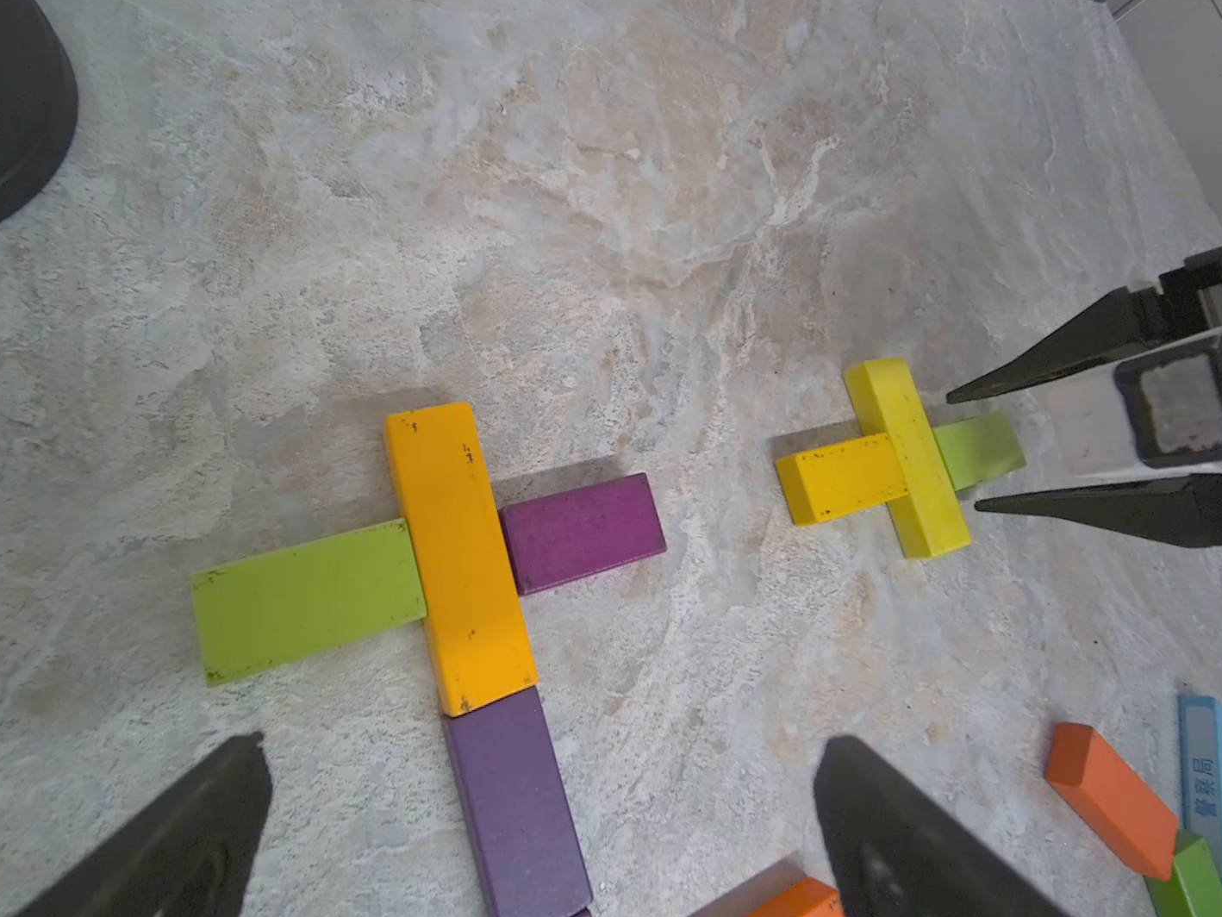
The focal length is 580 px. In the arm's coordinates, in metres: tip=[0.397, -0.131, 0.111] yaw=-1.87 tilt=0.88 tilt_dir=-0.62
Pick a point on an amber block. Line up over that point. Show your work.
Amber block: pixel (458, 555)
Where the gripper would land: (442, 710)
Gap right in the picture ≈ 0.001 m
Gap up in the picture ≈ 0.041 m
Picture right, in the arm's axes = (cos(yaw), sin(yaw)) = (cos(-1.87), sin(-1.87)) = (-0.295, -0.956)
Picture up, in the arm's axes = (-sin(yaw), cos(yaw)) = (0.956, -0.295)
Move = gap right · picture right + gap up · picture up = 0.001 · (-0.295, -0.956) + 0.041 · (0.956, -0.295) = (0.039, -0.013) m
New position = tip + move = (0.397, -0.131) + (0.039, -0.013) = (0.436, -0.144) m
Length of the move = √(0.039² + (-0.013)²) = 0.041 m
Lined up already (within 0.02 m)? 0.041 ≥ 0.02, so no
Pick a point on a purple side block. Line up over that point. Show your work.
Purple side block: pixel (582, 533)
Where the gripper would land: (442, 710)
Gap right in the picture ≈ 0.044 m
Gap up in the picture ≈ 0.050 m
Picture right, in the arm's axes = (cos(yaw), sin(yaw)) = (cos(-1.87), sin(-1.87)) = (-0.295, -0.956)
Picture up, in the arm's axes = (-sin(yaw), cos(yaw)) = (0.956, -0.295)
Move = gap right · picture right + gap up · picture up = 0.044 · (-0.295, -0.956) + 0.050 · (0.956, -0.295) = (0.035, -0.057) m
New position = tip + move = (0.397, -0.131) + (0.035, -0.057) = (0.432, -0.188) m
Length of the move = √(0.035² + (-0.057)²) = 0.067 m
Lined up already (within 0.02 m)? 0.067 ≥ 0.02, so no
